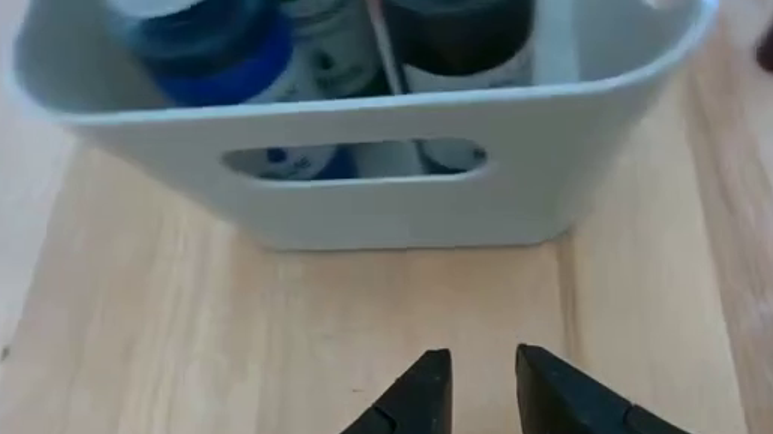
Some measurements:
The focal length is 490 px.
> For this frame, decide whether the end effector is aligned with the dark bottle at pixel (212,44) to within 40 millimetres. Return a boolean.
false
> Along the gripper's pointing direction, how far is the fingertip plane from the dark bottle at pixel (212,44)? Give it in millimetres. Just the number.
13
